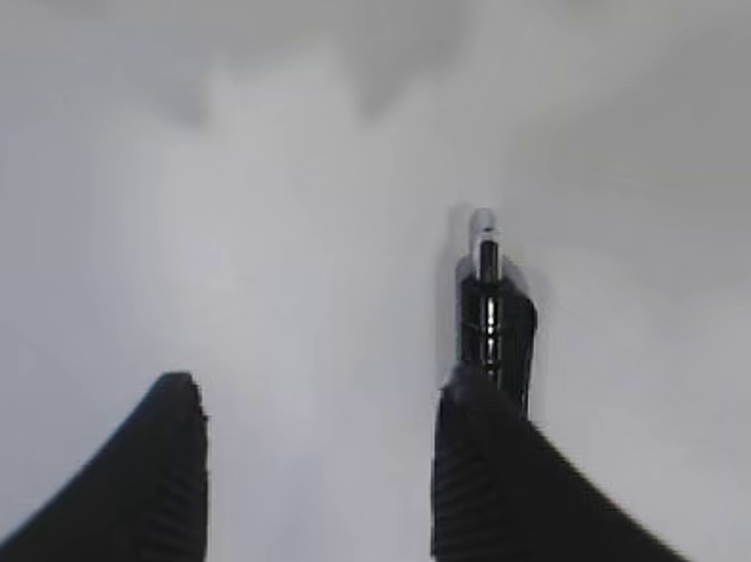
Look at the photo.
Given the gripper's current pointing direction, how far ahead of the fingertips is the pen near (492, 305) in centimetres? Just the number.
6.6

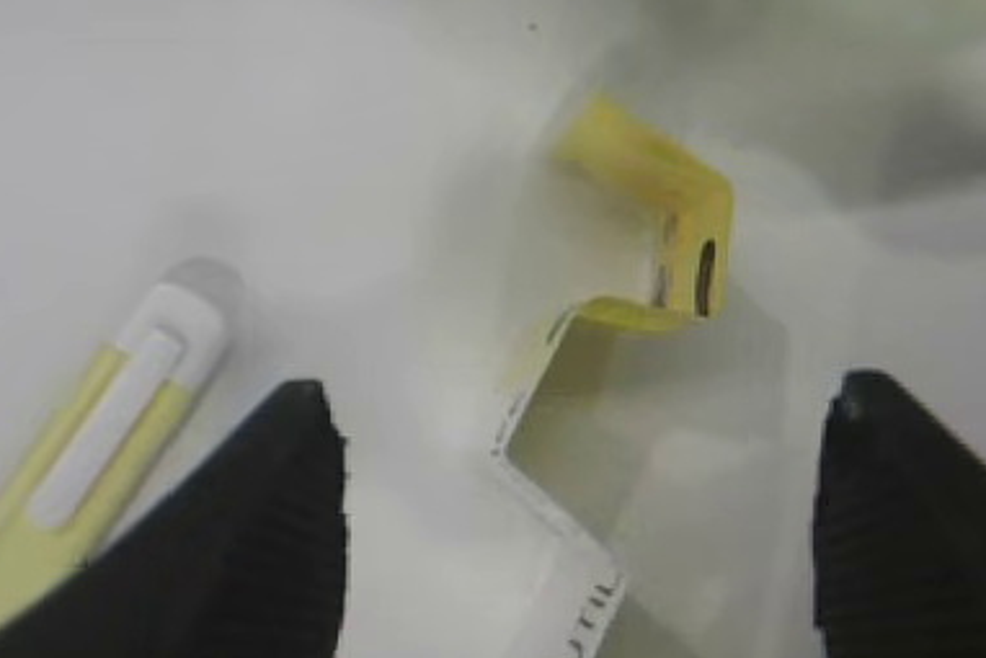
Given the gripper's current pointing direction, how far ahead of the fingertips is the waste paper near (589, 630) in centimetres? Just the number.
5.0

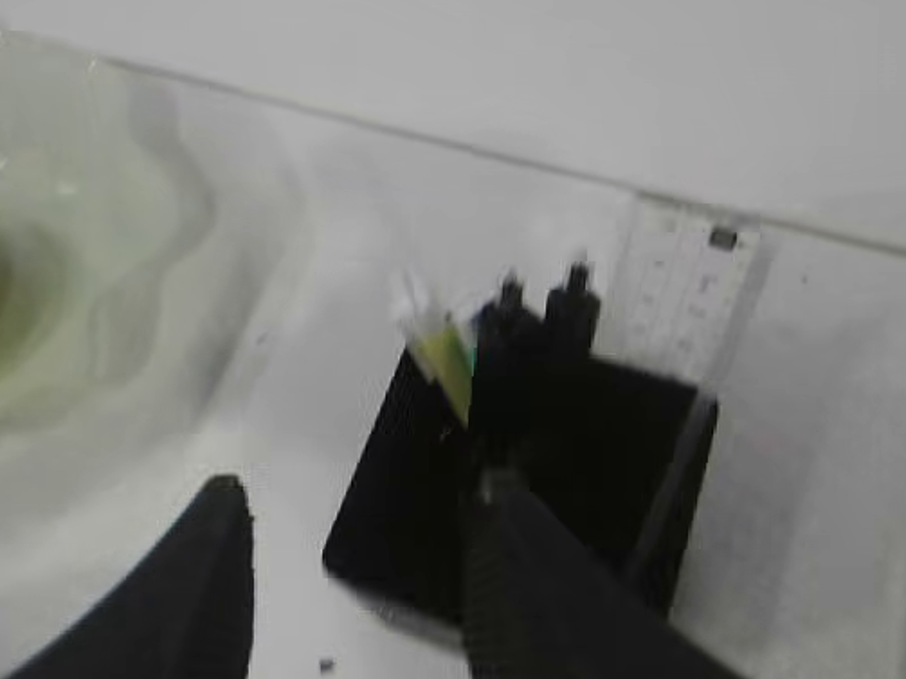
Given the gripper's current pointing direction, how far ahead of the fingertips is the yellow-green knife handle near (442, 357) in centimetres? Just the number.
8.6

